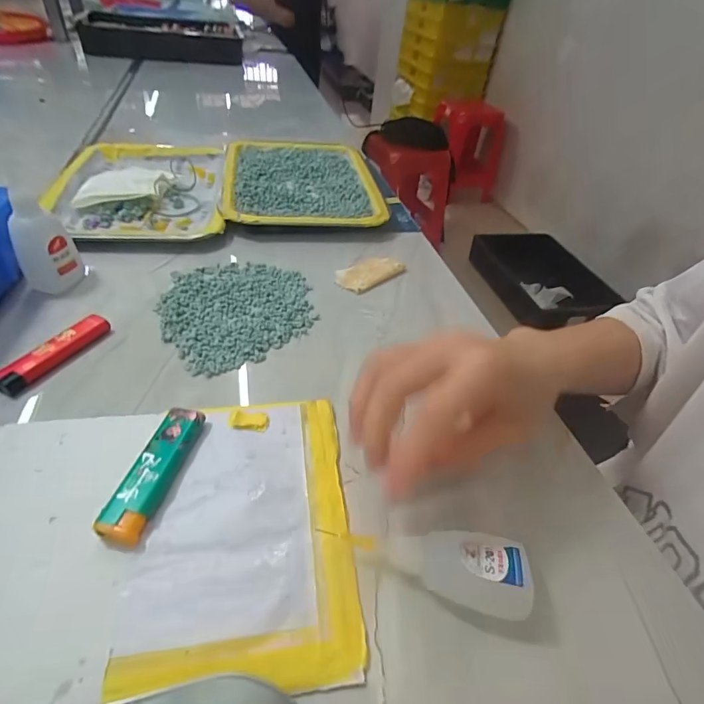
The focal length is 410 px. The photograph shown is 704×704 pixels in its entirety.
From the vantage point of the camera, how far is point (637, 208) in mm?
1599

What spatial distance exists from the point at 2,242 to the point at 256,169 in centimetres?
32.0

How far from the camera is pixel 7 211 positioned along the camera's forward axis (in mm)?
313

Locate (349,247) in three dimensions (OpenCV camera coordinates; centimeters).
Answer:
(-0.3, -11.5, 45.5)

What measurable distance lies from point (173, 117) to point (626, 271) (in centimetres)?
181.4

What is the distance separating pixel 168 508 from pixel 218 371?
105 millimetres

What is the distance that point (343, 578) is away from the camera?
20.4cm

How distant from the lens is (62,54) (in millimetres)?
1180

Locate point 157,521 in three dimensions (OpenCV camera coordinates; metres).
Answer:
(-0.099, 0.087, 0.211)

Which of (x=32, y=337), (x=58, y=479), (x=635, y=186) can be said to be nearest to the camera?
(x=58, y=479)

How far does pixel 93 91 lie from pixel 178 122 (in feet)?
0.809

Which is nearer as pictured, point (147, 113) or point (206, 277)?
point (206, 277)

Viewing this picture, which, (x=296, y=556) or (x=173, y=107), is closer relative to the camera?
(x=296, y=556)

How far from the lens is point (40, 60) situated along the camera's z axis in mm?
1150

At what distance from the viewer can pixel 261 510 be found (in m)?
0.223

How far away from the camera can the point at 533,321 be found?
67.08 inches

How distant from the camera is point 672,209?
1.436m

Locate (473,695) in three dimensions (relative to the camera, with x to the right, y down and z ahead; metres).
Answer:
(0.051, 0.146, 0.176)

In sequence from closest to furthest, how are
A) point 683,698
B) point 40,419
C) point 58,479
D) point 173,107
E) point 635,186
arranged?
point 683,698
point 58,479
point 40,419
point 173,107
point 635,186

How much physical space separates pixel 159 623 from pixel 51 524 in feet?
0.264

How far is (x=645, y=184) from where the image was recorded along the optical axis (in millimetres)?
1441

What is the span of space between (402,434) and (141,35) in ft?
4.553

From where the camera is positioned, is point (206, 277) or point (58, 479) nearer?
point (58, 479)
